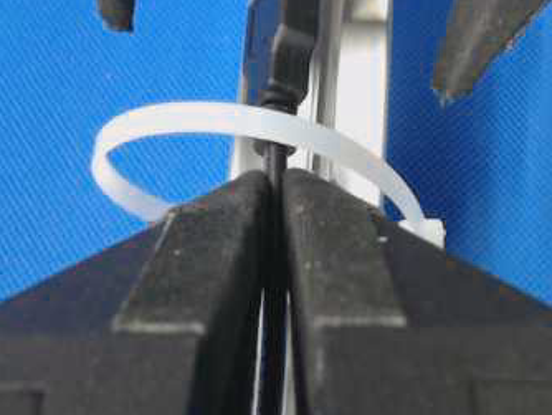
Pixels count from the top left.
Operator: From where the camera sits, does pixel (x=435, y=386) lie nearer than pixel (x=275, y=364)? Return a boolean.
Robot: True
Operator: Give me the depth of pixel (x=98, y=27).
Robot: 0.242 m.
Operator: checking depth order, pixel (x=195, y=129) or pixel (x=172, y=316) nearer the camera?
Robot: Pixel (x=172, y=316).
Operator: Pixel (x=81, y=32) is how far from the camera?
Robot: 0.241 m.
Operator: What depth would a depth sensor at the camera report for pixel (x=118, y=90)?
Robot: 0.236 m.
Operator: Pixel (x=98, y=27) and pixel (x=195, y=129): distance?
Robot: 0.104 m.
